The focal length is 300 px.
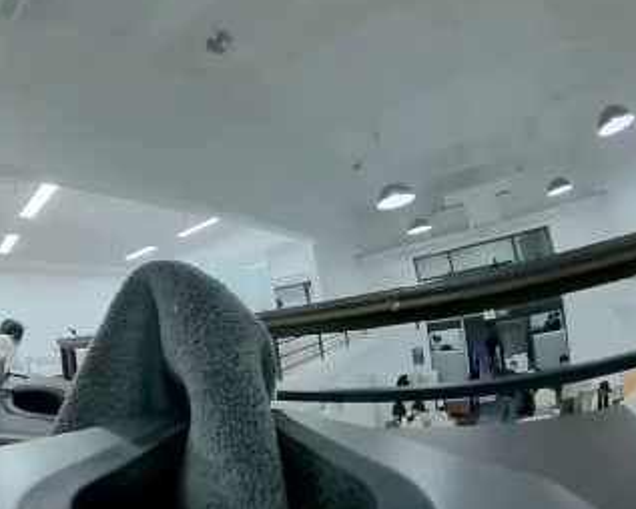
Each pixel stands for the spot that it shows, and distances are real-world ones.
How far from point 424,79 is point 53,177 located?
428.8cm

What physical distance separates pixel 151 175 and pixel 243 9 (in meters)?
1.764

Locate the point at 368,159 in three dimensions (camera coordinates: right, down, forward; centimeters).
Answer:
(87.0, -158.2, 512.5)

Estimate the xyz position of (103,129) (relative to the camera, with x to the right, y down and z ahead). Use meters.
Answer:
(-1.703, -1.083, 1.986)

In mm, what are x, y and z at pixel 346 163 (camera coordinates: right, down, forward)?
(496, -1509, 5079)

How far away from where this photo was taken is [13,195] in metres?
3.185

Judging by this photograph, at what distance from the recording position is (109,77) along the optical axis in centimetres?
201.1

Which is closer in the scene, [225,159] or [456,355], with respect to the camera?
[225,159]

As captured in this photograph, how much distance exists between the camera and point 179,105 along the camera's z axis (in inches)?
106.61

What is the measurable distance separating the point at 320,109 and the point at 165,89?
6.504ft

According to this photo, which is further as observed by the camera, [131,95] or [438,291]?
[131,95]

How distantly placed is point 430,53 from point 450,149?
2357 millimetres

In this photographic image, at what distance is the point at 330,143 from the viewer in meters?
4.500

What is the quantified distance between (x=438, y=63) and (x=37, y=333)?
8691 mm

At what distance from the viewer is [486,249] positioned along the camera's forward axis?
7238 mm

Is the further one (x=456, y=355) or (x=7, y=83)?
(x=456, y=355)

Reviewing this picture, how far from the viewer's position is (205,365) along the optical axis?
0.081 metres

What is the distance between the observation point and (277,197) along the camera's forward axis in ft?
13.839

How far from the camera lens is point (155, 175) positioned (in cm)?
246.2

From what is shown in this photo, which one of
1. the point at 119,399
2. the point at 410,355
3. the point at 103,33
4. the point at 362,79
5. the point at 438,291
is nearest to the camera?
the point at 119,399

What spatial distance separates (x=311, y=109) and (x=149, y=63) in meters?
2.055

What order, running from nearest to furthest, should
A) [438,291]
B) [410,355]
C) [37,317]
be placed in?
[438,291] < [37,317] < [410,355]

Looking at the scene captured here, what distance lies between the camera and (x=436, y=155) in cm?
552.6
